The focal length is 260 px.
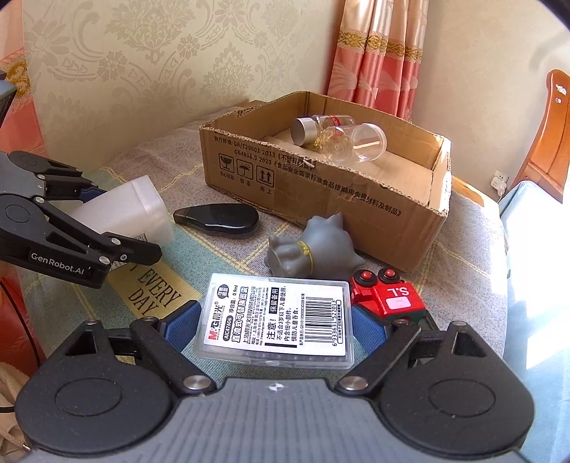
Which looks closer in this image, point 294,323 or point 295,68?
point 294,323

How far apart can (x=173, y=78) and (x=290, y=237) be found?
1.158 ft

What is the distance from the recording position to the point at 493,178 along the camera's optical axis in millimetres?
1042

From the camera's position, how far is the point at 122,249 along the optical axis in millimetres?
153

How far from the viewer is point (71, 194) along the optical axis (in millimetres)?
177

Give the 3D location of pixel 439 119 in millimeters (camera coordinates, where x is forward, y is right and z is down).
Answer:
(1061, 841, -640)

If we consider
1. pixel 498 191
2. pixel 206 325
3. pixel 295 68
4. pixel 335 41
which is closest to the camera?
pixel 206 325

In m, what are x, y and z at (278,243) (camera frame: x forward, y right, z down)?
(0.197, 0.002, 0.000)

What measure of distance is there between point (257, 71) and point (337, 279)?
545mm

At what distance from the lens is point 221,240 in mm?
253

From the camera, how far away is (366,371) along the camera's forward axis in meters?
0.061

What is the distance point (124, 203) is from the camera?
179mm

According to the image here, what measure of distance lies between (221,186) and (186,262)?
0.349 feet

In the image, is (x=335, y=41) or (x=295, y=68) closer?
(x=295, y=68)

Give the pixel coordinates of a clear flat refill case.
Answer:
(278, 320)

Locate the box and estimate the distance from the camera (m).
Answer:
(320, 185), 0.222 m

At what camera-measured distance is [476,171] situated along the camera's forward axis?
108.6 centimetres

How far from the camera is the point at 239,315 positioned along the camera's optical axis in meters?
0.131

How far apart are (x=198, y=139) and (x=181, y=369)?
0.377m
